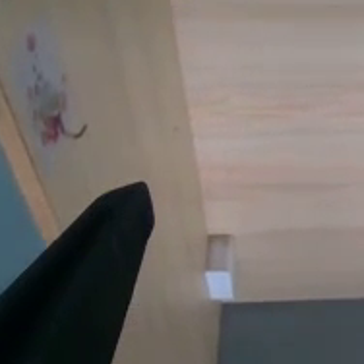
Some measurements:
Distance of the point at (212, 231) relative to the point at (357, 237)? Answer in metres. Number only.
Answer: 0.263
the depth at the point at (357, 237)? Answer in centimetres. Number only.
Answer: 116.1
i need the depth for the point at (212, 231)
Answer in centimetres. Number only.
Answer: 117.4
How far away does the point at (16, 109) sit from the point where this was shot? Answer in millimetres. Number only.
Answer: 342
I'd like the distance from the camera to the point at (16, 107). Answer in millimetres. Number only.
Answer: 342
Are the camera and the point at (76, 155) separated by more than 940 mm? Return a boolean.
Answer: false
